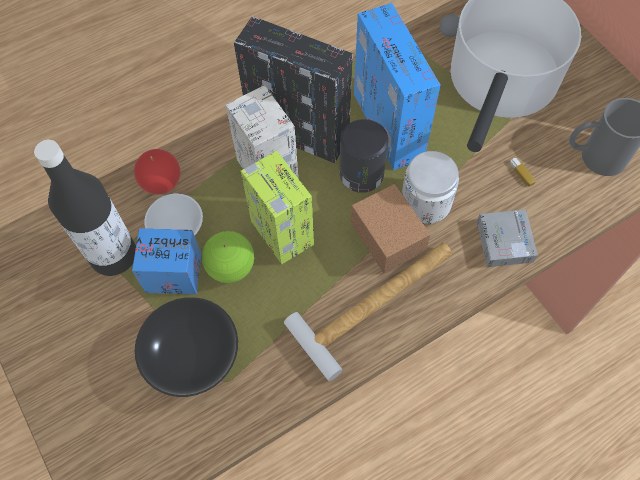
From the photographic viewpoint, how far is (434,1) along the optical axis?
257.1cm

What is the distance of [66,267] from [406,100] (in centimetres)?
58.8

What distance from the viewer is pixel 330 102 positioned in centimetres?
108.0

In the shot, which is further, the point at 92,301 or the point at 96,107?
the point at 96,107

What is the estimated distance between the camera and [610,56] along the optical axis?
1.320 m

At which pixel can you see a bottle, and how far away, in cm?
[86, 213], 97.2 cm

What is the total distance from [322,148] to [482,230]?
0.957 feet

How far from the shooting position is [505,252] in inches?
44.14

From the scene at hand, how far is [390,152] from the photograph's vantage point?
119.8cm

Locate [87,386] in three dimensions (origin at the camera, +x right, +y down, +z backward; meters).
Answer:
(-0.340, 0.214, -1.066)

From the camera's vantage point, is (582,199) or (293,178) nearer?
(293,178)

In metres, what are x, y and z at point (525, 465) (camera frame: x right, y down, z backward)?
(0.529, 0.581, -1.875)

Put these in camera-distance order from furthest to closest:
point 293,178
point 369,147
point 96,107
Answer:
point 96,107, point 369,147, point 293,178

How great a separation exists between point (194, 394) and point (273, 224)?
0.859ft

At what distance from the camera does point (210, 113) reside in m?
2.372

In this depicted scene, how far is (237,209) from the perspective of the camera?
1.190m

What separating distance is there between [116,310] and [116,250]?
9.9 cm

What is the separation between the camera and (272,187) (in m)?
1.024
